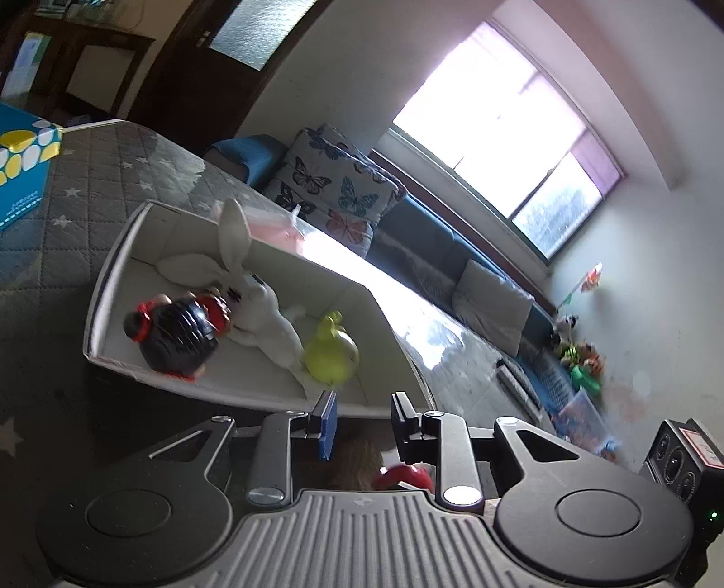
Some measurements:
1. Which is nearer in depth, the spot at pixel (498, 227) or the spot seen at (331, 351)?
The spot seen at (331, 351).
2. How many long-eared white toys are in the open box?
There is one long-eared white toy in the box.
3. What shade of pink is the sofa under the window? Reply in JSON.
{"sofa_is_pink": false, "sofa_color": "blue"}
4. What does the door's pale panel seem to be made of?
It seems to be made of textured glass.
5. Which one's further back, the white rabbit plush seen at (254, 294) or the spot seen at (113, 267)?
The white rabbit plush.
6. Hey, which is nearer the camera, the spot at pixel (609, 116) or the spot at pixel (118, 255)?
The spot at pixel (118, 255).
7. Would you say the spot at pixel (441, 235) sits under 330 centimetres away from the camera? Write 1 for yes and 0 for no.
1
